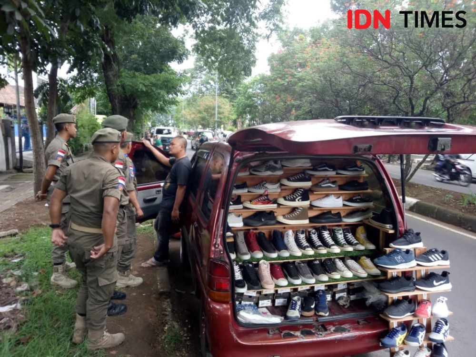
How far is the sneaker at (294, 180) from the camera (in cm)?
313.5
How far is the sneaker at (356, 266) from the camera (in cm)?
288.8
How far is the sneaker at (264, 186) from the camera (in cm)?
311.9
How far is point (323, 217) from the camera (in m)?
3.12
